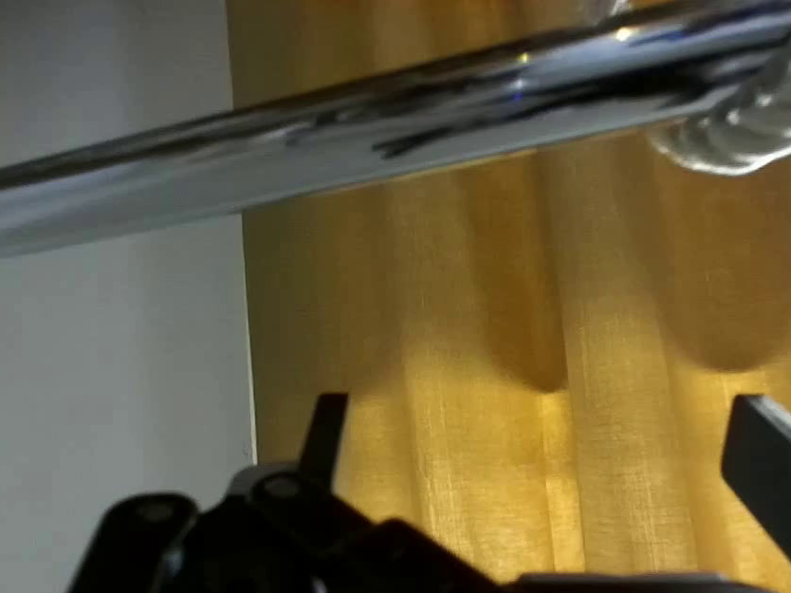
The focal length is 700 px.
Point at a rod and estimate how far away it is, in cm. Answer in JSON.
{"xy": [634, 72], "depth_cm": 15.2}
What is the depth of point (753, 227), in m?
0.898
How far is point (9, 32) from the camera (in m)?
1.548
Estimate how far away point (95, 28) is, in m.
1.479
